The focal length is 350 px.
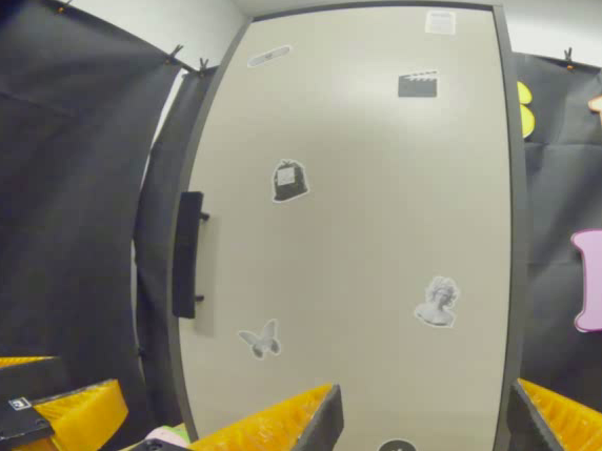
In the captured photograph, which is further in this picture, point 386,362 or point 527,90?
point 527,90

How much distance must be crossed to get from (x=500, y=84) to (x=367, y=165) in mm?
181

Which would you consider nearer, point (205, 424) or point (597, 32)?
point (205, 424)

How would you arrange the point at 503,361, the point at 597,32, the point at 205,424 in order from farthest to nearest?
the point at 597,32
the point at 205,424
the point at 503,361

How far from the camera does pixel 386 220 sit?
294 millimetres

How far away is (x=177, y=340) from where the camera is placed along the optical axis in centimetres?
34.3

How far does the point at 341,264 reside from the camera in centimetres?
29.9

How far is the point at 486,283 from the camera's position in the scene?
0.254 m

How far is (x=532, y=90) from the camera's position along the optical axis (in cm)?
76.9

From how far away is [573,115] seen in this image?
69.8cm

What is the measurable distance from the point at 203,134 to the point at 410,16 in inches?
12.04

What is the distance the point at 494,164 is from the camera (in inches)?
10.76

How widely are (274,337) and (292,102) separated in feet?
0.909

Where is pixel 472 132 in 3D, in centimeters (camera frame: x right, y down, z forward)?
(15.8, -10.7, 28.7)

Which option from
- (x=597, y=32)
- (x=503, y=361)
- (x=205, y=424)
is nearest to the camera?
(x=503, y=361)

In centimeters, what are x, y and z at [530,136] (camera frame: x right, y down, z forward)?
(60.5, -30.7, 74.6)

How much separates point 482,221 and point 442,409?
0.202 meters

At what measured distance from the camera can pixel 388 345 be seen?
0.885ft

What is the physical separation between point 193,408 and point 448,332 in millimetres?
300

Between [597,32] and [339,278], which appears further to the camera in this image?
[597,32]

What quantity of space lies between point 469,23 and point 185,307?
0.497 metres

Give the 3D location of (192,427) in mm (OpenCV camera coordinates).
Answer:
(-155, 253, 322)

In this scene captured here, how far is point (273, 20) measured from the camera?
41.8 centimetres
